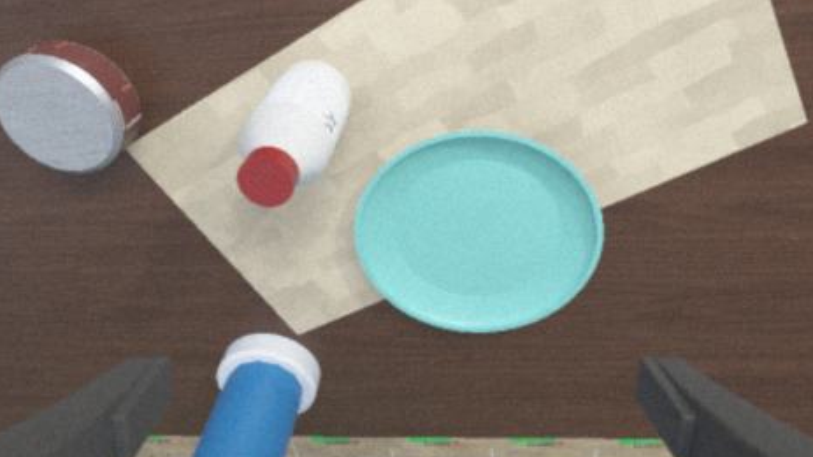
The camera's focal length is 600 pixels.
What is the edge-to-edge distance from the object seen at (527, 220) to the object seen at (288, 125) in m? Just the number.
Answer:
0.039
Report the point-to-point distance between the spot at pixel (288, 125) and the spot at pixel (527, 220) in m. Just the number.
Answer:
0.201
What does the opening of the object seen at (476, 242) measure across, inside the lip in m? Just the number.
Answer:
0.174
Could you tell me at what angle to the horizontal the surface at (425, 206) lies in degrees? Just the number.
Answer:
0
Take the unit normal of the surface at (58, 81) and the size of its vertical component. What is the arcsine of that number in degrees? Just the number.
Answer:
90
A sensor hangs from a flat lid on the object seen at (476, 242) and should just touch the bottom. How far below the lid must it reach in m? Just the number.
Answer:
0.012
